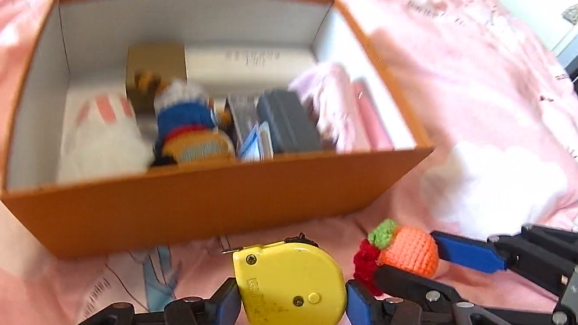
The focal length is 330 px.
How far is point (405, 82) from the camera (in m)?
0.34
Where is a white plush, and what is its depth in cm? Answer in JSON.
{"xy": [103, 135], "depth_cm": 19.4}
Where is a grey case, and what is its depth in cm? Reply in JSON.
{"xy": [290, 123], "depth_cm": 24.9}
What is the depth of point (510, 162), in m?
0.27
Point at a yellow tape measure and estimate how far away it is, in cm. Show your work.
Pixel: (290, 296)
Edges: (242, 304), (343, 278)
Size in the image = √((343 - 242)² + (304 - 278)²) = 104 px
Real size ≈ 4.4 cm
Depth = focal length · real size / size in the image = 330 · 4.4 / 104 = 14.0 cm
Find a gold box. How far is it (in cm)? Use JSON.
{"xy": [155, 65], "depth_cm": 26.5}
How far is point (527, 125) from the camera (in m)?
0.28
